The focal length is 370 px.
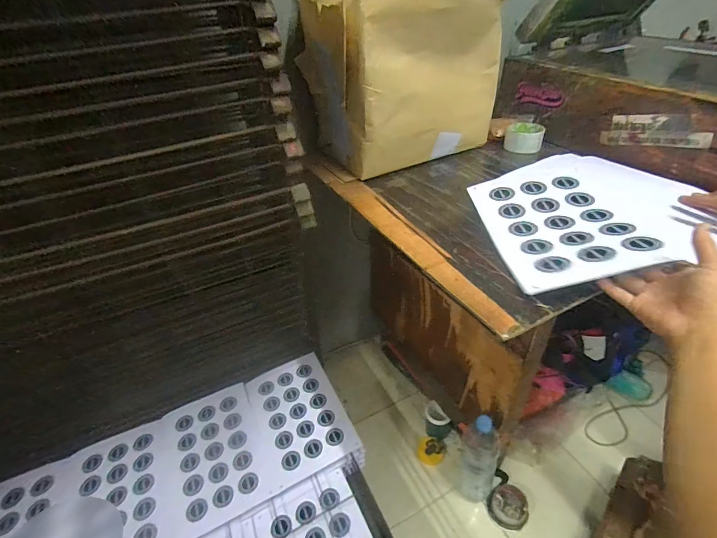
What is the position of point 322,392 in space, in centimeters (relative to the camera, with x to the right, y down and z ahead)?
(-9.5, 32.9, 98.7)

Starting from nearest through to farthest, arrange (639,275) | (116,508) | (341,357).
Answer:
(639,275) → (116,508) → (341,357)

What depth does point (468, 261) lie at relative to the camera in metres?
0.552

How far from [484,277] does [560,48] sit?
35.45 inches

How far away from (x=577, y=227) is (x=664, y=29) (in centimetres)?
170.2

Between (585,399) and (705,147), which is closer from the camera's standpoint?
(705,147)

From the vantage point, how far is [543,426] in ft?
3.539

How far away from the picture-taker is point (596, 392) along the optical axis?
1176mm

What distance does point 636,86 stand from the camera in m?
0.701

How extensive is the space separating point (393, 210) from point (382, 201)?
0.121 feet

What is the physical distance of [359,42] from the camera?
0.625 meters

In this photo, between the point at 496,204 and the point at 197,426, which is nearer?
the point at 496,204

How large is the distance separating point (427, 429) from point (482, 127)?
0.862 meters

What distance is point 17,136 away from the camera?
1.118 feet

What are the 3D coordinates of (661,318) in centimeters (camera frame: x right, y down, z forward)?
(32.3, 5.3, 39.5)

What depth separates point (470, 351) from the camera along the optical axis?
0.871m

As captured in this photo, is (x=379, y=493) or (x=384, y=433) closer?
(x=379, y=493)

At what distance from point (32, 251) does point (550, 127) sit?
3.208 feet

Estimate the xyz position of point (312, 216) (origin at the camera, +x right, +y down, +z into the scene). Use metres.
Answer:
(-0.068, -0.078, 0.549)

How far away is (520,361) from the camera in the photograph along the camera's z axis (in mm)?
719

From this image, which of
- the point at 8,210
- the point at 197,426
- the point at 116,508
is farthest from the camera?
the point at 197,426

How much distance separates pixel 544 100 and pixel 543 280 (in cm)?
59.4

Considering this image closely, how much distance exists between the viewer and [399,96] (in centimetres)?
72.3
